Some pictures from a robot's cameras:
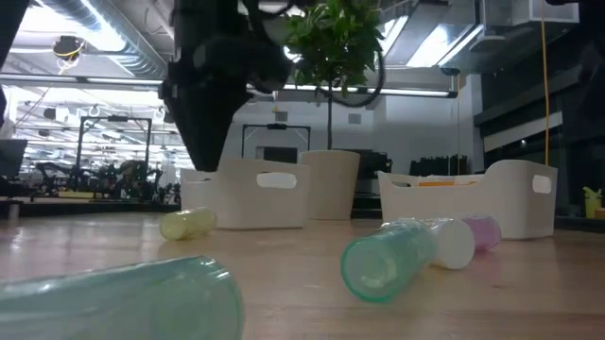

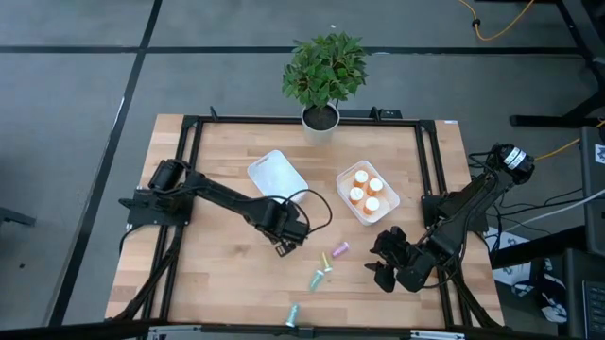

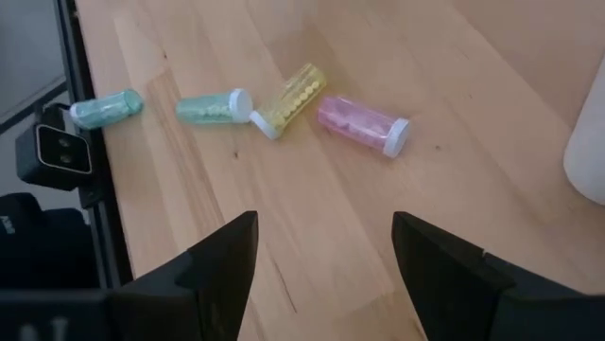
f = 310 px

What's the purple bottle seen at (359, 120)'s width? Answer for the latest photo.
0.9 inches.
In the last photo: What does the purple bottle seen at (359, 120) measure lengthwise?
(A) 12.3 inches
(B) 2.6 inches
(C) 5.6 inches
(B) 2.6 inches
